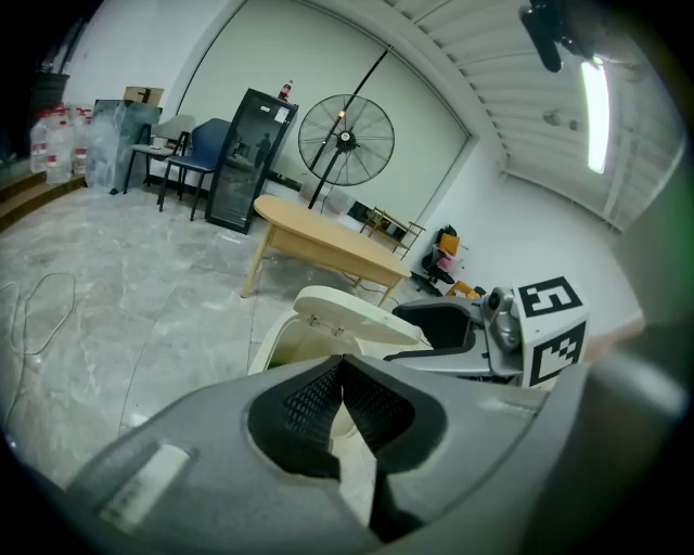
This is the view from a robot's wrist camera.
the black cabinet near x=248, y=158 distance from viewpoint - 0.93 metres
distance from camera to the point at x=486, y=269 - 2.22 metres
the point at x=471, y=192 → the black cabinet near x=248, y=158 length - 3.12 metres
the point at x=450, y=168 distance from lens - 2.05 metres
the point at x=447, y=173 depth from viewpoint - 2.10 metres
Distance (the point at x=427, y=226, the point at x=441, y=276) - 0.84 metres
